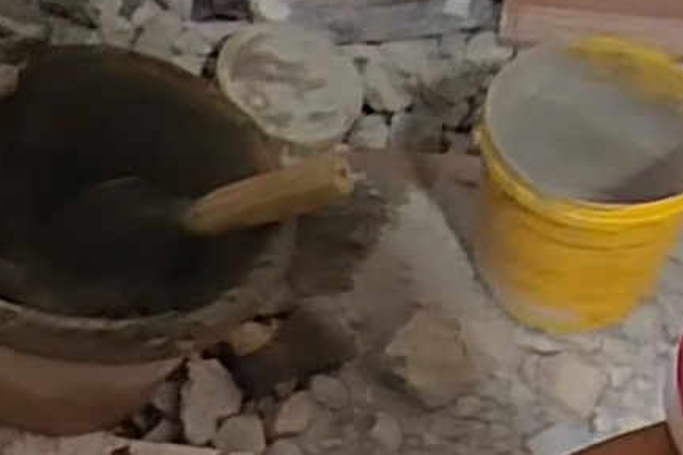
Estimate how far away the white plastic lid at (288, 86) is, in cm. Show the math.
Edge pixels: (217, 83), (362, 83)
Real span ≈ 14.9 cm
Apparent span = 362 - 217 = 145 px
Focal length ≈ 1150 px
Depth = focal length * real span / apparent span = 1150 * 14.9 / 145 = 118.2 cm
